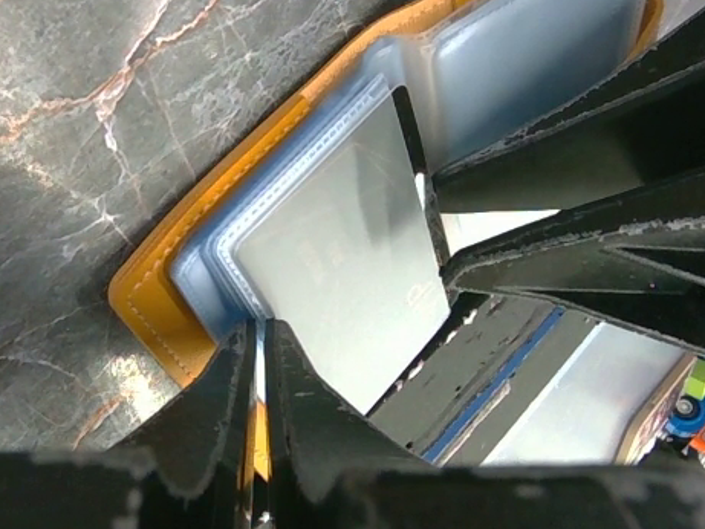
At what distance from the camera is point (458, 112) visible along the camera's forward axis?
16.4 cm

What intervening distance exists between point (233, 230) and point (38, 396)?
0.048 m

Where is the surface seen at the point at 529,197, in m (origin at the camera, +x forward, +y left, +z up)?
(0.182, -0.046, 0.018)

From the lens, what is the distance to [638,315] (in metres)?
0.180

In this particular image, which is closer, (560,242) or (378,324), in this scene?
(560,242)

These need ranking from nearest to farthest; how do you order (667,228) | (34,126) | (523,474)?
1. (523,474)
2. (34,126)
3. (667,228)

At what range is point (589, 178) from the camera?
0.177 meters

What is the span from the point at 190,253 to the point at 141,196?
0.55 inches

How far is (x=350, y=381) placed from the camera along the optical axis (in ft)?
0.603

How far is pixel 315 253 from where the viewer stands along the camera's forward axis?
0.490ft

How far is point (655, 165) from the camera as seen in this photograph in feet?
0.573

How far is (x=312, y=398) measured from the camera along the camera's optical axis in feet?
0.317

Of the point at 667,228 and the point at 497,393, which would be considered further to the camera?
the point at 497,393

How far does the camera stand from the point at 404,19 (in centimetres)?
14.9

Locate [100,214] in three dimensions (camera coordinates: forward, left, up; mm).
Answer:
(113, 45, 9)

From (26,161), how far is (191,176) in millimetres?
34

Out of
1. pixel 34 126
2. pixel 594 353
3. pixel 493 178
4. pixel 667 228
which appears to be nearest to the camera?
pixel 34 126

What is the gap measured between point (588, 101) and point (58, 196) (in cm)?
12.0

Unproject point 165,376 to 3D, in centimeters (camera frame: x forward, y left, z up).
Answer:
(14.3, 4.1, -2.5)

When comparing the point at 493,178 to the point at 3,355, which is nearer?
the point at 3,355

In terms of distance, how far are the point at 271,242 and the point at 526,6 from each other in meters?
0.081

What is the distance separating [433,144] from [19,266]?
0.102 m

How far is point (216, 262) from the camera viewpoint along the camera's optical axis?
128 mm
